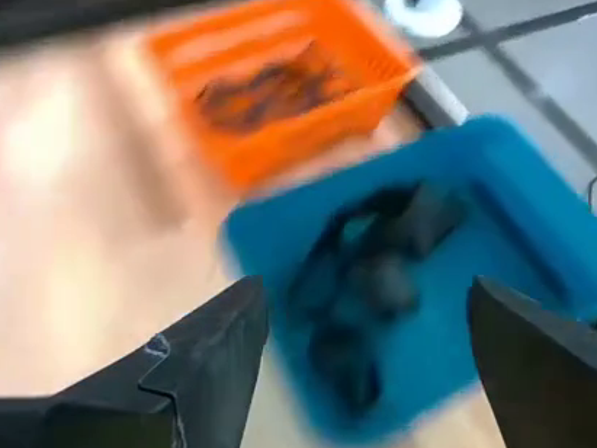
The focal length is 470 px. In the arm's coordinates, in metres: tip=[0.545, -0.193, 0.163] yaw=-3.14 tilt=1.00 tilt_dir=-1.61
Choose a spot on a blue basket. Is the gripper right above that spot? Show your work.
Blue basket: pixel (551, 237)
Going straight down, the gripper lands at: (330, 443)
Offset right in the image ≈ 0.128 m
Offset up in the image ≈ 0.107 m
Image right, in the arm's axes = (cos(yaw), sin(yaw)) = (cos(-3.14), sin(-3.14)) = (-1.000, -0.002)
Image up, in the arm's axes = (-sin(yaw), cos(yaw)) = (0.002, -1.000)
Move = offset right * image right + offset up * image up = 0.128 * (-1.000, -0.002) + 0.107 * (0.002, -1.000) = (-0.128, -0.107) m
New position = tip + move = (0.545, -0.193) + (-0.128, -0.107) = (0.417, -0.300) m
Length of the move = sqrt((-0.128)^2 + (-0.107)^2) = 0.167 m
Lined up (within 0.02 m)? 0.167 >= 0.02, so no
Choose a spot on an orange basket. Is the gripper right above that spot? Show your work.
Orange basket: pixel (275, 69)
Going straight down, the gripper lands at: (330, 443)
Offset right in the image ≈ -0.046 m
Offset up in the image ≈ 0.256 m
Image right, in the arm's axes = (cos(yaw), sin(yaw)) = (cos(-3.14), sin(-3.14)) = (-1.000, -0.002)
Image up, in the arm's axes = (-sin(yaw), cos(yaw)) = (0.002, -1.000)
Move = offset right * image right + offset up * image up = -0.046 * (-1.000, -0.002) + 0.256 * (0.002, -1.000) = (0.047, -0.256) m
New position = tip + move = (0.545, -0.193) + (0.047, -0.256) = (0.592, -0.449) m
Length of the move = sqrt(0.047^2 + (-0.256)^2) = 0.260 m
Lined up (within 0.02 m)? 0.260 >= 0.02, so no
